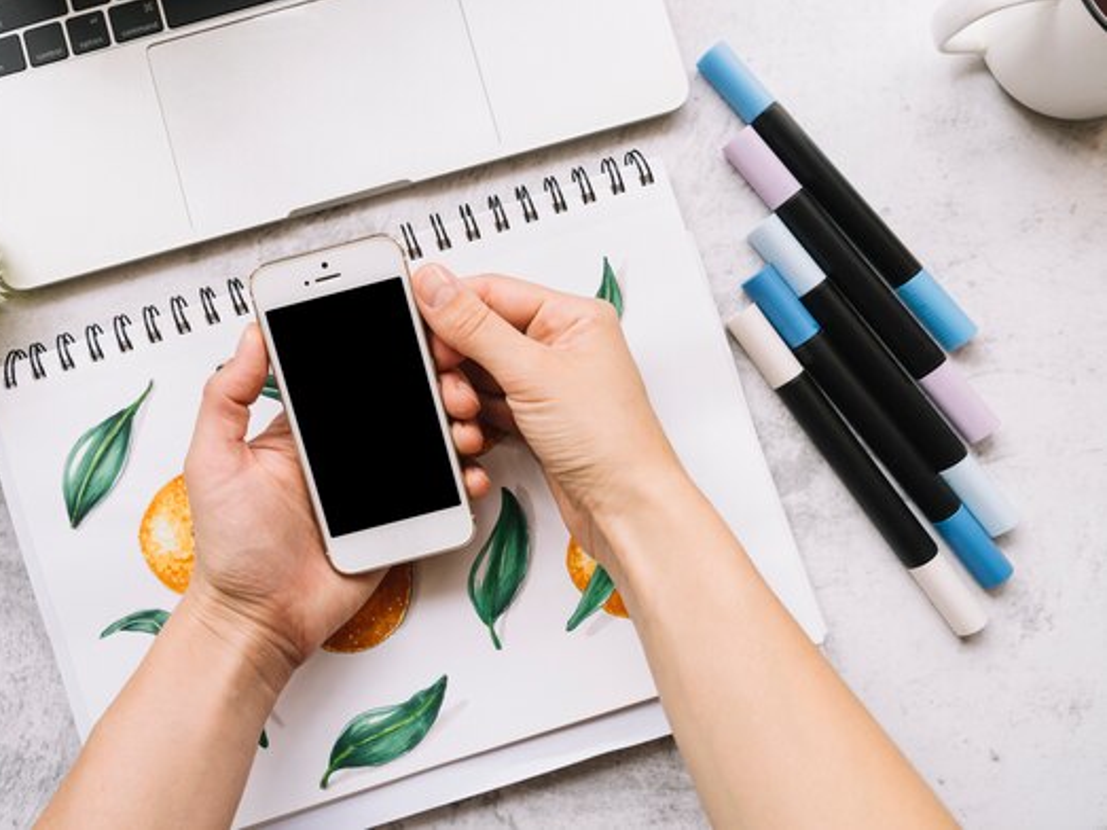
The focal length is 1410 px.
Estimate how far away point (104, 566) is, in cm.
59.0
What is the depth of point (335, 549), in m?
0.557
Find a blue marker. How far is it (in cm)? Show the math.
Location: (883, 377)
Edges: (760, 225), (1006, 530)
Size in pixels = √((1006 − 760)² + (530 − 225)²) = 392 px
Real size ≈ 16.2 cm
Depth = focal length × real size ÷ size in pixels = 1410 × 16.2 ÷ 392 = 58.3 cm
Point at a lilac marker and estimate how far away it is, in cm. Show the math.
Location: (862, 286)
Edges: (735, 136), (987, 437)
Size in pixels = √((987 − 735)² + (437 − 136)²) = 393 px
Real size ≈ 16.3 cm
Depth = focal length × real size ÷ size in pixels = 1410 × 16.3 ÷ 393 = 58.5 cm
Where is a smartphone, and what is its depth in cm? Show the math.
Location: (363, 403)
Edges: (320, 250), (405, 560)
Size in pixels = √((405 − 320)² + (560 − 250)²) = 321 px
Real size ≈ 12.5 cm
Depth = focal length × real size ÷ size in pixels = 1410 × 12.5 ÷ 321 = 54.9 cm
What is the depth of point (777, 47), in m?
0.602
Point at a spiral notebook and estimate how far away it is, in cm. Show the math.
Location: (420, 602)
Edges: (32, 570), (756, 449)
Size in pixels = √((756 − 32)² + (570 − 449)²) = 734 px
Real size ≈ 30.6 cm
Depth = focal length × real size ÷ size in pixels = 1410 × 30.6 ÷ 734 = 58.8 cm
